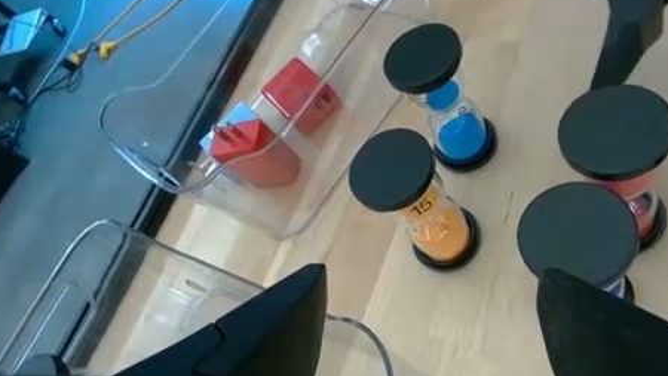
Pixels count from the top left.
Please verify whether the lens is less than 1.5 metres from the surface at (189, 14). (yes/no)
no

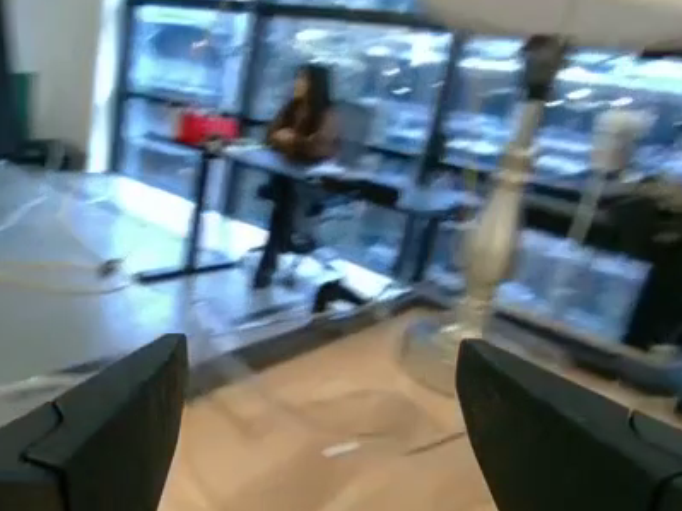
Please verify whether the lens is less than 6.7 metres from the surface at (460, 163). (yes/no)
yes

